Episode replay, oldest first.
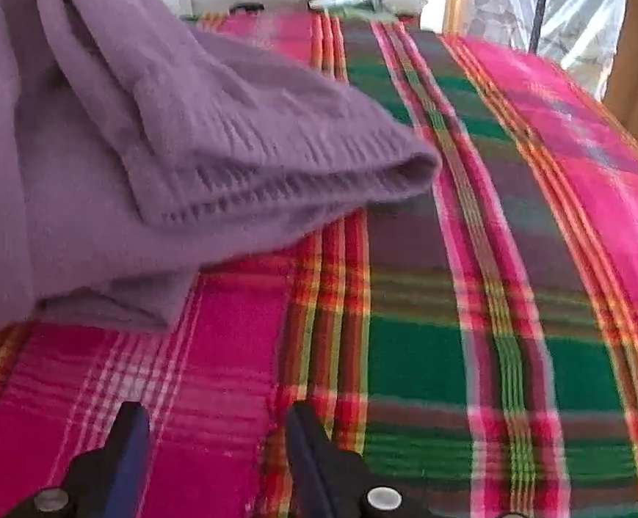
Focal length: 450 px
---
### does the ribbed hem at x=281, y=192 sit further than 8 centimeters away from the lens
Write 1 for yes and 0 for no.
1

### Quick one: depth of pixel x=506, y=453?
14.0 centimeters

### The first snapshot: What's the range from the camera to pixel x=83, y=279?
13.2 centimeters

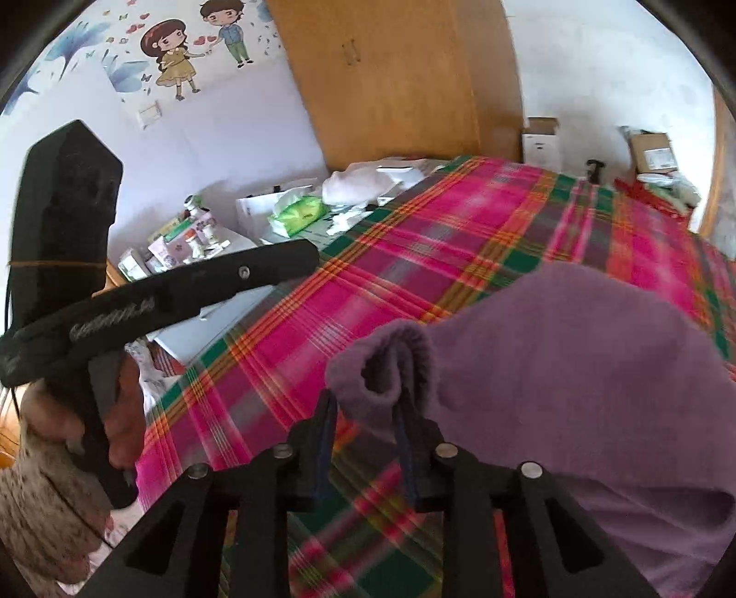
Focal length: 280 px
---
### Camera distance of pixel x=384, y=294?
26.7 centimeters

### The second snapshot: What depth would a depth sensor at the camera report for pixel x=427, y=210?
34.9 centimeters

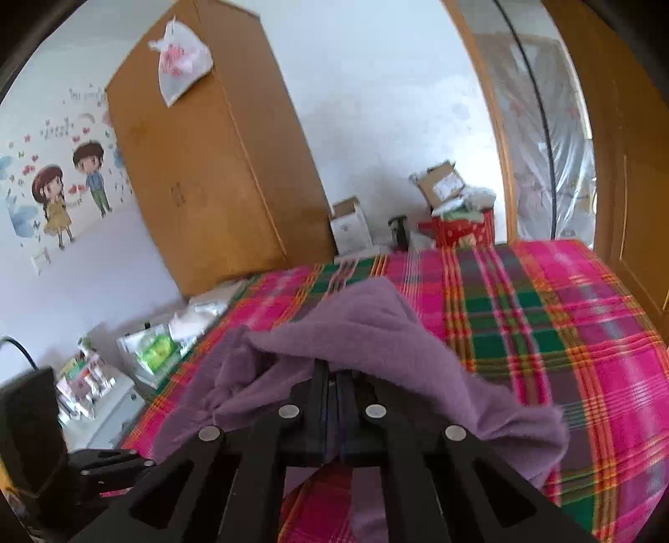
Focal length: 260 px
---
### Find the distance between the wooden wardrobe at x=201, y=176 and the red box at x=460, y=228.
107.8 centimeters

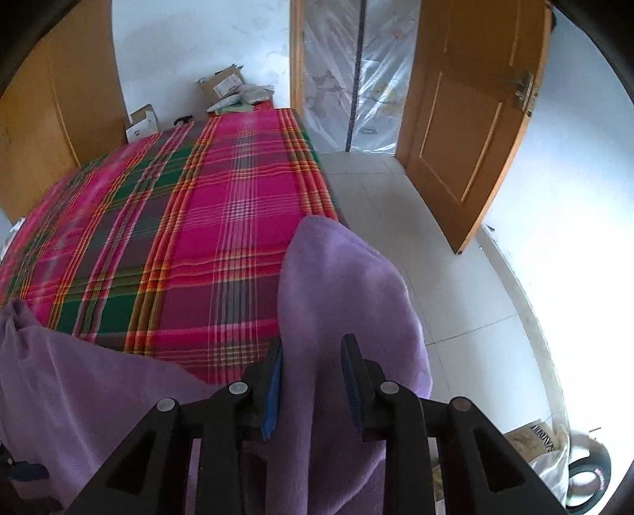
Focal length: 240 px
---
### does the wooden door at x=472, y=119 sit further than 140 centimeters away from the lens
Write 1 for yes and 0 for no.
0

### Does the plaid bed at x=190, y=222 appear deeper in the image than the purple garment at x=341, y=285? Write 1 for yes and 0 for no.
1

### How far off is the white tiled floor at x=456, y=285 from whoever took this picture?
103.7 centimeters

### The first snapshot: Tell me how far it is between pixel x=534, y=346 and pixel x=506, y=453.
5.2 centimeters

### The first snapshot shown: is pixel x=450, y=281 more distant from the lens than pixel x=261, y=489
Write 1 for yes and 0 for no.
1

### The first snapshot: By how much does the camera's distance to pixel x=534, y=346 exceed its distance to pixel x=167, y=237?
2.9 centimeters

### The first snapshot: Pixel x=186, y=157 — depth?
13.5 centimeters

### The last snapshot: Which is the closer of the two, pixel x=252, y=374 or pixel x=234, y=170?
Pixel x=252, y=374

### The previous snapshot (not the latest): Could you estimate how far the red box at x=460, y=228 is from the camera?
94.5 centimeters

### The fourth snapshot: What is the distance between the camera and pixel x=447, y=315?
95.1 centimeters

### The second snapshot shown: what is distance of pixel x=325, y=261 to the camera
33.3 centimeters

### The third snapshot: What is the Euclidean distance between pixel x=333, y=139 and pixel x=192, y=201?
77.2 centimeters

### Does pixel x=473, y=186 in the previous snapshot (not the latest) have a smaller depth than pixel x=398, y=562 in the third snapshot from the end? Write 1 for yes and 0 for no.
0

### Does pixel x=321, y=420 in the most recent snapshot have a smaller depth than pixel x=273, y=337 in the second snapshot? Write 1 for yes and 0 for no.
1

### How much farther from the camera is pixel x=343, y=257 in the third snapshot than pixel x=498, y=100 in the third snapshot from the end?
65.4 centimeters

